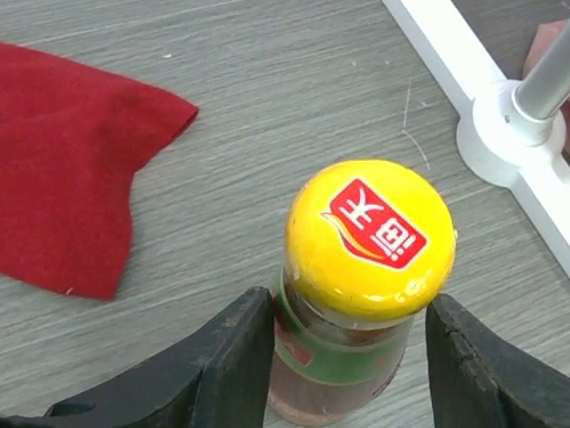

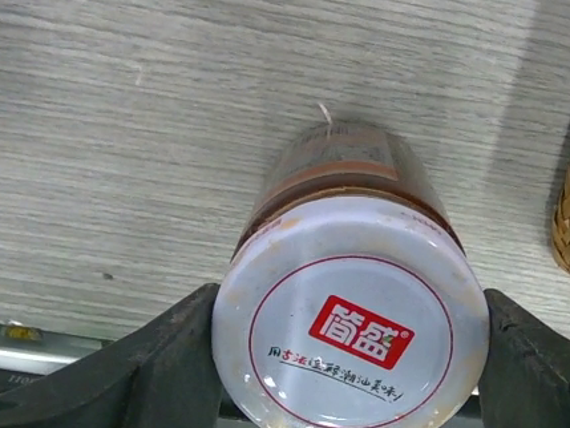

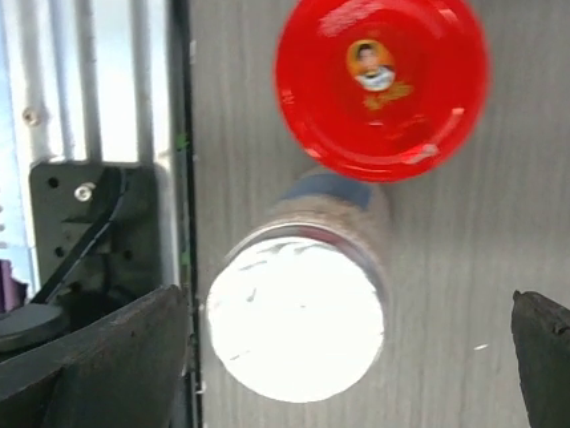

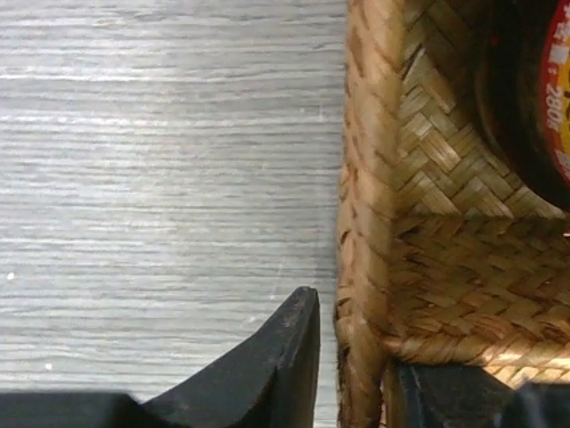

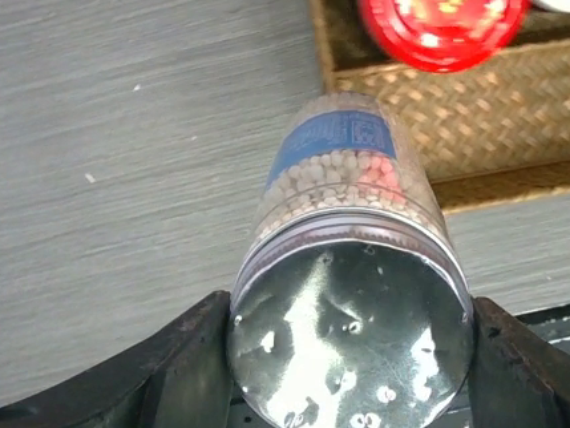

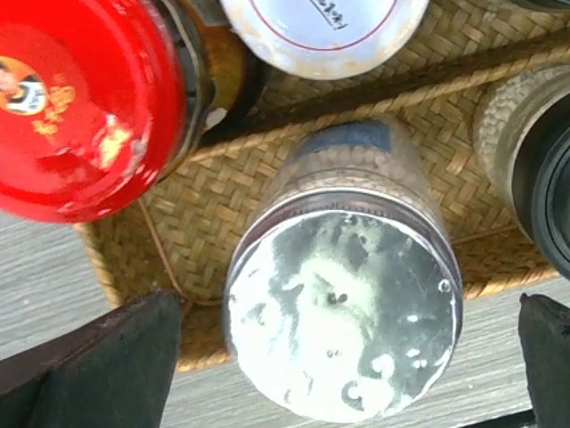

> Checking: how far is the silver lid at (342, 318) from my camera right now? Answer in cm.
approx. 13.0 cm
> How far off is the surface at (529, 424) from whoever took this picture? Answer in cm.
approx. 30.6 cm
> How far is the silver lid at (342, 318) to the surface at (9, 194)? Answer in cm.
approx. 8.7 cm
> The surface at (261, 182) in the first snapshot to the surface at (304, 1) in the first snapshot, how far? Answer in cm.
approx. 12.9 cm
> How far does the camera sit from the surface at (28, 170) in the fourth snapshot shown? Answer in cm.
approx. 15.7 cm
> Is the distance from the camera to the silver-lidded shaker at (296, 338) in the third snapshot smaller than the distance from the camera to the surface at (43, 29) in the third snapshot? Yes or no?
yes
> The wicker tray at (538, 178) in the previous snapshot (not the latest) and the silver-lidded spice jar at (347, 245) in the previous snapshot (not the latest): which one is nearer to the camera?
the silver-lidded spice jar
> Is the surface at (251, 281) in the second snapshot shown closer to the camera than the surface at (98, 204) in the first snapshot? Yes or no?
yes
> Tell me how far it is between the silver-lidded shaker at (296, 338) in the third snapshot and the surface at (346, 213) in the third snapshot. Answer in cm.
approx. 5.4 cm
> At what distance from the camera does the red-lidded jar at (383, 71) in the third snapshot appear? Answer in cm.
approx. 17.7 cm
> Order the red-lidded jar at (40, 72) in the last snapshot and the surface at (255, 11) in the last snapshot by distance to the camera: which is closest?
the red-lidded jar at (40, 72) in the last snapshot
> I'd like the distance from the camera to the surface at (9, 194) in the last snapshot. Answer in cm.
approx. 15.0 cm
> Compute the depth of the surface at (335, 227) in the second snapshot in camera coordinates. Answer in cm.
approx. 11.4 cm
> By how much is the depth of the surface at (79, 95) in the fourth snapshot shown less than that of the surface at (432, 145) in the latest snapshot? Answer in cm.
11.6 cm
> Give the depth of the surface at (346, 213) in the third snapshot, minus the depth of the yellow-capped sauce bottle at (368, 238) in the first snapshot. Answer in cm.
10.7 cm
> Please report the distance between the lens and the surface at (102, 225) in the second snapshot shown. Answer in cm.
approx. 22.4 cm
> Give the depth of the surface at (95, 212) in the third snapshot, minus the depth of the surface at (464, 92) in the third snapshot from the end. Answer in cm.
20.0 cm
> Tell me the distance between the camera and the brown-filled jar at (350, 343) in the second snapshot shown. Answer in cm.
approx. 12.0 cm
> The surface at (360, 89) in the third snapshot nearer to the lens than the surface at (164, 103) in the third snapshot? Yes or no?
yes
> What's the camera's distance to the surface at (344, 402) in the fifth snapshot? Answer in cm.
approx. 12.6 cm
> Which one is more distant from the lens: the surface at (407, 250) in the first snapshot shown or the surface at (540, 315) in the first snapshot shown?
the surface at (540, 315) in the first snapshot shown
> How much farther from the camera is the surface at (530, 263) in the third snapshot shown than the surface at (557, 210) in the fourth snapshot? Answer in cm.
16.4 cm
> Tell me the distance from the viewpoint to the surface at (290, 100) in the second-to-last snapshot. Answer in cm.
approx. 36.9 cm
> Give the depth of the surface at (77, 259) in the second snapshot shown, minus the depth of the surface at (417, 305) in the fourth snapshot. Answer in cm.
12.5 cm
